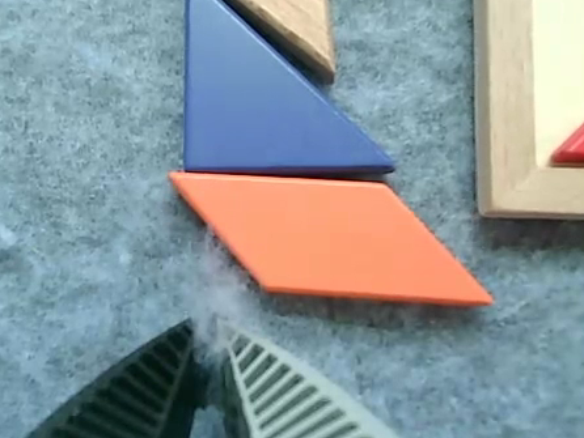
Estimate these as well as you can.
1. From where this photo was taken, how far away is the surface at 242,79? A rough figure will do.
13 cm
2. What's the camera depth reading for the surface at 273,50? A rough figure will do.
13 cm
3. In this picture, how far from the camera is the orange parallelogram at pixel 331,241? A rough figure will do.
13 cm
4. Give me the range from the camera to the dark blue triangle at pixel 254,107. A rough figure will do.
13 cm
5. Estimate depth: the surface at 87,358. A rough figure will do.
13 cm
